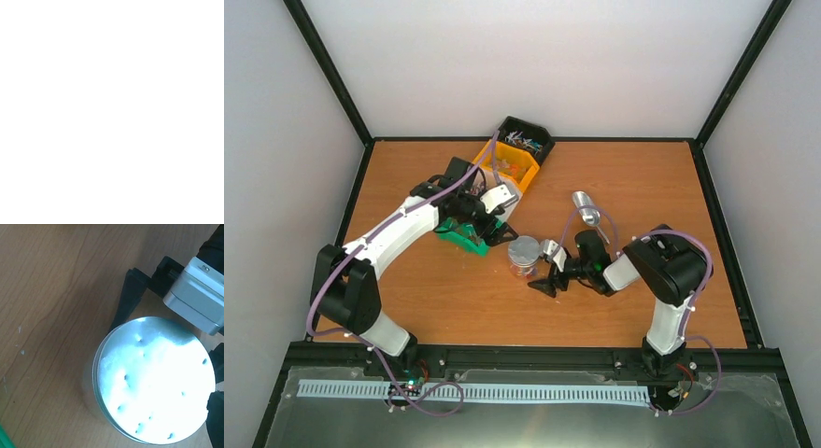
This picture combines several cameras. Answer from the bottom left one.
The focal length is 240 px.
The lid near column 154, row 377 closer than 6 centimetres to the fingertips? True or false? false
